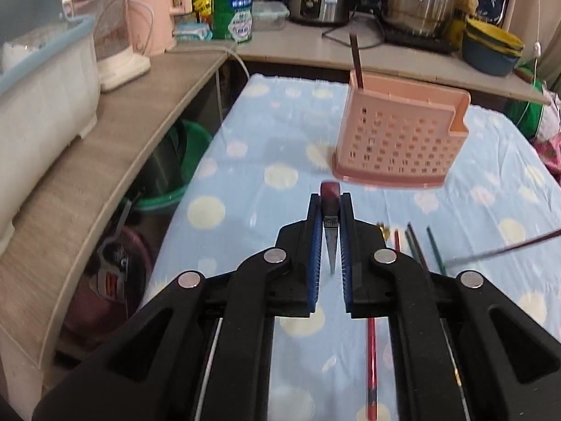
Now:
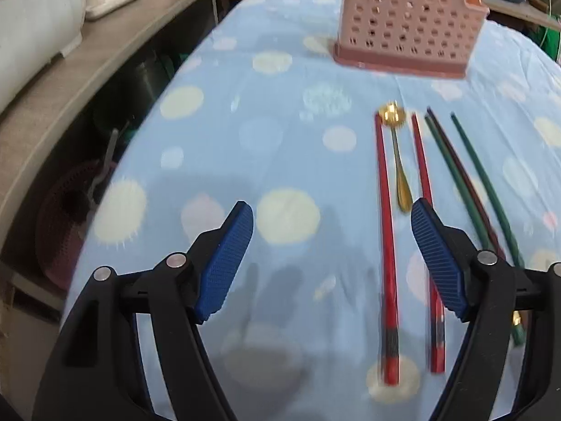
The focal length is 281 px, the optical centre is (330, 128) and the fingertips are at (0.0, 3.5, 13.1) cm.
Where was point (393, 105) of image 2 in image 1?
[381, 225]
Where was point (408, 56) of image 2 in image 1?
[396, 174]
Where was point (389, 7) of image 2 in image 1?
[383, 139]
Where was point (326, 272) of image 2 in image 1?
[330, 353]
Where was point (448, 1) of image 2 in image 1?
[434, 132]
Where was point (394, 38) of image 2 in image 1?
[385, 161]
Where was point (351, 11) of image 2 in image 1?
[350, 138]
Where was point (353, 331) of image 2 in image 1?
[348, 391]
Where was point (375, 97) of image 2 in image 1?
[366, 215]
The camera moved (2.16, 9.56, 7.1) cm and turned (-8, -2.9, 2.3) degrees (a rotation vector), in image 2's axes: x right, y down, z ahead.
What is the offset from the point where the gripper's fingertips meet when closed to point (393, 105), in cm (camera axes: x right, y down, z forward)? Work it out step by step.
Match in image 1: (381, 225)
Lens distortion: too large to triangulate
Estimated depth ≈ 27.3 cm
Right of the camera = (x - centre x) · depth / focal length = (393 - 330) · 27.3 / 281 = 6.1 cm
Down from the camera = (y - centre y) · depth / focal length = (105 - 128) · 27.3 / 281 = -2.2 cm
From the fingertips = (right, down, depth) - fingertips = (6.1, -2.2, 27.3) - (0.0, 3.5, 13.1) = (6.1, -5.7, 14.2) cm
Would the fingertips close on that exact spot? no
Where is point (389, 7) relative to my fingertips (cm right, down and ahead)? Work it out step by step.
Match in image 1: (383, 139)
Lens distortion: too large to triangulate
Estimated depth ≈ 28.8 cm
Right of the camera ≈ 6.6 cm
Down from the camera ≈ -13.4 cm
From the fingertips = (right, down, depth) - fingertips = (6.6, -13.4, 28.8) - (0.0, 3.5, 13.1) = (6.6, -16.9, 15.7) cm
Would the fingertips close on that exact spot? no
